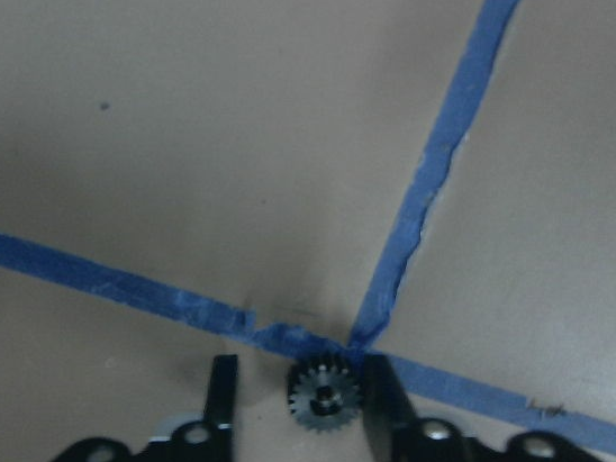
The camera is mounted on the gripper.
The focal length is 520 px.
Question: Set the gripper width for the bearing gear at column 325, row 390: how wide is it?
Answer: 2.1cm.

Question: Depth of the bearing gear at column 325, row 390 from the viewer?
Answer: 15.2cm.

